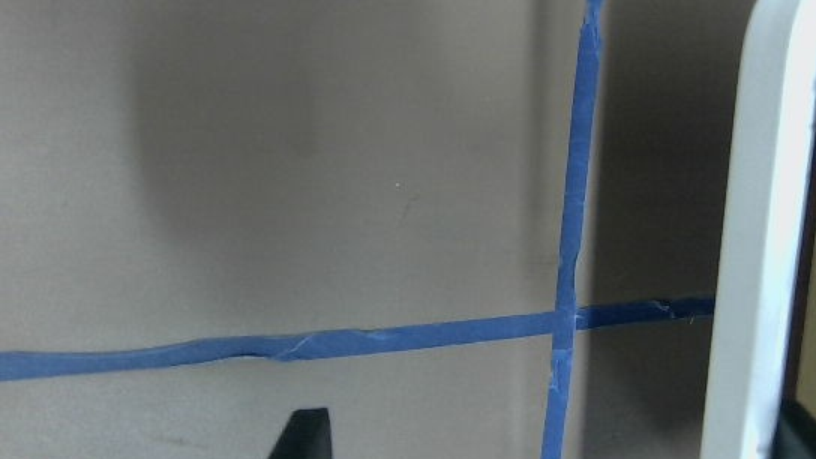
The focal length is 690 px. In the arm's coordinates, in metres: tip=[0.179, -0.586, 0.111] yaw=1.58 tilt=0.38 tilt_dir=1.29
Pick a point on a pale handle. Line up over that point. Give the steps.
Pale handle: at (765, 228)
Going straight down, the gripper lands at: (406, 261)
Gap right in the image ≈ 0.042 m
Gap up in the image ≈ 0.048 m
Image right, in the arm's axes = (cos(yaw), sin(yaw)) = (cos(1.58), sin(1.58)) = (-0.009, 1.000)
Image up, in the arm's axes = (-sin(yaw), cos(yaw)) = (-1.000, -0.009)
Move = gap right × image right + gap up × image up = 0.042 × (-0.009, 1.000) + 0.048 × (-1.000, -0.009) = (-0.048, 0.042) m
New position = tip + move = (0.179, -0.586) + (-0.048, 0.042) = (0.131, -0.544) m
Length of the move = √((-0.048)² + 0.042²) = 0.064 m
Already lined up (within 0.02 m)? 0.064 ≥ 0.02, so no
